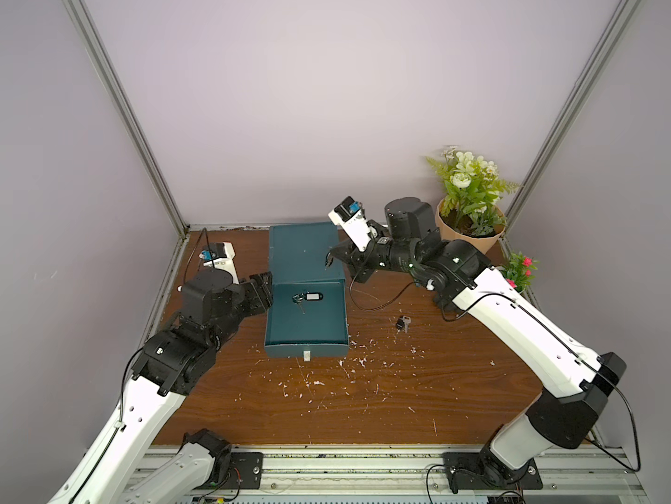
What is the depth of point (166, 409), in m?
0.438
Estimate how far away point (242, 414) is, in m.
0.836
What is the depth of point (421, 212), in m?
0.489
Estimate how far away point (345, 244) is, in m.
0.622
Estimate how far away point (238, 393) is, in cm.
86.6
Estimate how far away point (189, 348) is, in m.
0.462
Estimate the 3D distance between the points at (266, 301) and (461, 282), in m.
0.331
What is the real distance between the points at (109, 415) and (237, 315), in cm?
21.1
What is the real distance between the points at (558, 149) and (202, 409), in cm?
121.2
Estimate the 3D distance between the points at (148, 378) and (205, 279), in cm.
14.7
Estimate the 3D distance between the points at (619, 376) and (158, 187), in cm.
118.8
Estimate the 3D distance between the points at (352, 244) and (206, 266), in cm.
25.3
